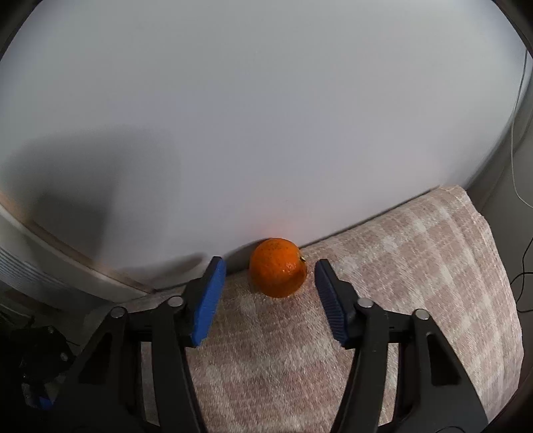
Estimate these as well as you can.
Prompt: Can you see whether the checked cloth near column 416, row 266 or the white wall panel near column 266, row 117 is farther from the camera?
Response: Depth comparison of the checked cloth near column 416, row 266 and the white wall panel near column 266, row 117: the farther is the checked cloth.

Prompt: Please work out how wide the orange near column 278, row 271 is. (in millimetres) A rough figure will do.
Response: The span of the orange near column 278, row 271 from edge to edge is 35 mm.

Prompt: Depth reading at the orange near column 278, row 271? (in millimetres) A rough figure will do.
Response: Seen from the camera, the orange near column 278, row 271 lies at a depth of 113 mm.

